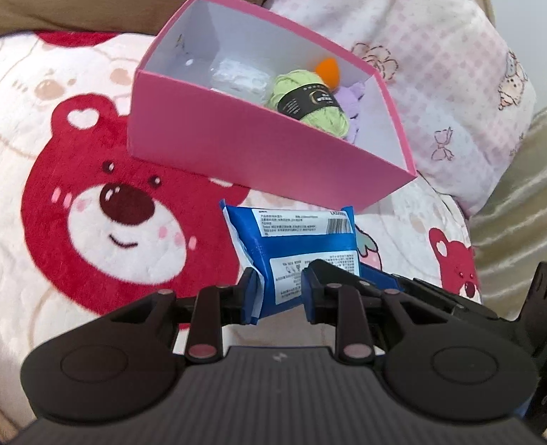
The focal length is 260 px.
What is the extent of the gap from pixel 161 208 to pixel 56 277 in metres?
0.116

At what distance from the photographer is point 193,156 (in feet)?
0.766

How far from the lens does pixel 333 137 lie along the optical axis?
208 millimetres

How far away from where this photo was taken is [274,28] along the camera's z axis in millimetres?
284

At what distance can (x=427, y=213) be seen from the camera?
0.446 meters

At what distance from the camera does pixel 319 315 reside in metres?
0.099

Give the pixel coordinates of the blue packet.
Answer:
[297, 242]

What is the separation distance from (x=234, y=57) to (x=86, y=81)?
20.8 centimetres

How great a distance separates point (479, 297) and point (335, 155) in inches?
19.41

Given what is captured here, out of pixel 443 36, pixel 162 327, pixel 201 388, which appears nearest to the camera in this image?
pixel 201 388

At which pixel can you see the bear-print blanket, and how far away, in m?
(98, 206), 0.197 m

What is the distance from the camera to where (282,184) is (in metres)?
0.277

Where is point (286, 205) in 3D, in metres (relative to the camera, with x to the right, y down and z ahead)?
(0.014, -0.019, 0.301)

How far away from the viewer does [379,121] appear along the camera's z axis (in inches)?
12.85

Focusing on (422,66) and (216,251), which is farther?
(422,66)

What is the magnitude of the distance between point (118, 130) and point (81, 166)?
6.0 centimetres

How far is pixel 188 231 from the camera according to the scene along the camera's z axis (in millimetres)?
233

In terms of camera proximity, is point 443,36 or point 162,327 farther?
point 443,36

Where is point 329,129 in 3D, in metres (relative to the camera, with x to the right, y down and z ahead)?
(0.064, -0.106, 0.288)
